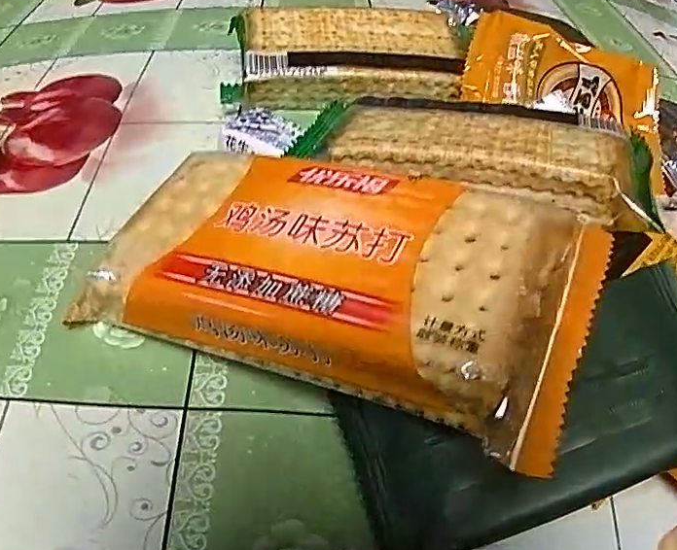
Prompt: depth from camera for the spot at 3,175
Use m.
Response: roughly 0.195 m

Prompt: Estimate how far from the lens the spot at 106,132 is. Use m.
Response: roughly 0.214 m

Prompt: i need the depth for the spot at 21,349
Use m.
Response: roughly 0.143 m

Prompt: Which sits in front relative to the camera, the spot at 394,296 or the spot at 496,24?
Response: the spot at 394,296

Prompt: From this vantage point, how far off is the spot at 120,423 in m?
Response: roughly 0.131 m

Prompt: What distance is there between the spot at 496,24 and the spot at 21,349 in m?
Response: roughly 0.209 m

